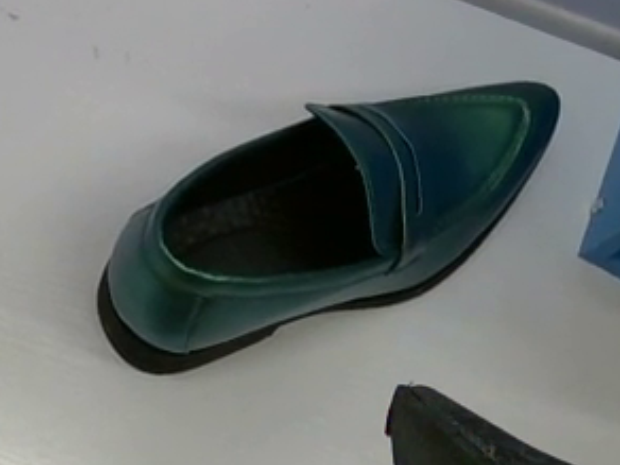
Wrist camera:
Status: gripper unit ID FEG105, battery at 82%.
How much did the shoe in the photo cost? The photo doesn't show the shoe's price, so I can't tell.
which is nearer, the point at x=149, y=1 or the point at x=45, y=374 the point at x=45, y=374
Find the depth of the green loafer at x=328, y=226. approx. 445 mm
Next, the distance between the green loafer at x=328, y=226 and the point at x=243, y=434. approx. 118 mm
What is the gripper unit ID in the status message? FEG105
Give me the range from the camera to the point at x=20, y=315. approx. 418 mm
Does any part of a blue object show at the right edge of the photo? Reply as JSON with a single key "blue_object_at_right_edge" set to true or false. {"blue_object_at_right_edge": true}
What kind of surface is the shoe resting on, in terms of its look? on a plain, pale surface
